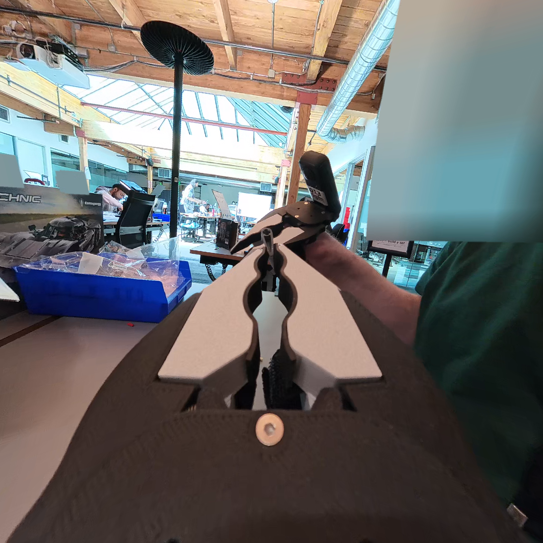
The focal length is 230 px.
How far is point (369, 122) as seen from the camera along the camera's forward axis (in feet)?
13.727

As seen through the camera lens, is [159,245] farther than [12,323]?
Yes

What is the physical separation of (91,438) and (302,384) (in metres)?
0.054

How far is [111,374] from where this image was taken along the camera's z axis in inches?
2.52

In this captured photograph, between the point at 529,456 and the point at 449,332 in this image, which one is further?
the point at 449,332

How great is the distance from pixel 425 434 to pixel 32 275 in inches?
25.13

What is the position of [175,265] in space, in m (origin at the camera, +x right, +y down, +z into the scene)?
(-0.266, -0.017, 0.628)

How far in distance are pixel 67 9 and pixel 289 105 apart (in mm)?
3365

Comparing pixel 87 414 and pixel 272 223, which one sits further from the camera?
pixel 272 223

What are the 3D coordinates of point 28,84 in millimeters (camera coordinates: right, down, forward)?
(-4826, -3715, 4517)

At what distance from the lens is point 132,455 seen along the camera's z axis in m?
0.045

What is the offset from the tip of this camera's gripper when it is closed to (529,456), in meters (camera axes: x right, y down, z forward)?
(0.192, 0.153, 0.018)

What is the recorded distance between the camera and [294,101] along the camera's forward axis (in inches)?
149.06

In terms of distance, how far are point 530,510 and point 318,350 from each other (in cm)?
24.0

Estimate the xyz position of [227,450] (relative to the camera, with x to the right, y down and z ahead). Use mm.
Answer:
(-9, 36, 46)

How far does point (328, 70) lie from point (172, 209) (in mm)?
3811

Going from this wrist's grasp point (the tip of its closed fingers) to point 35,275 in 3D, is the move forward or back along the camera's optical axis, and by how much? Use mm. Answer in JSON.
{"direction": "forward", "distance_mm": 293}

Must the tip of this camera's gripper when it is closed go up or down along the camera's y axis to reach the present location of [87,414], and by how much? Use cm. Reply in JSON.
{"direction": "down", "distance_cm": 5.0}

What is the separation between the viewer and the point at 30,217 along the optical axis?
473 millimetres

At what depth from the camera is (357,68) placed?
7.955 ft

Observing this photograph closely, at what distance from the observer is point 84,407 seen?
28.4 centimetres

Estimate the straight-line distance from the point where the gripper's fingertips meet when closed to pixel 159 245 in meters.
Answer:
0.594

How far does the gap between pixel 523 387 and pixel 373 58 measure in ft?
10.017

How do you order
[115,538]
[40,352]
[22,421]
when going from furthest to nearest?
[40,352], [22,421], [115,538]

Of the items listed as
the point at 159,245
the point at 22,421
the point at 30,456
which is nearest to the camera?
the point at 30,456

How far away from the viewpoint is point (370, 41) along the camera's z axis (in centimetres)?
206.9

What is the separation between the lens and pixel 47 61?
3.078 metres
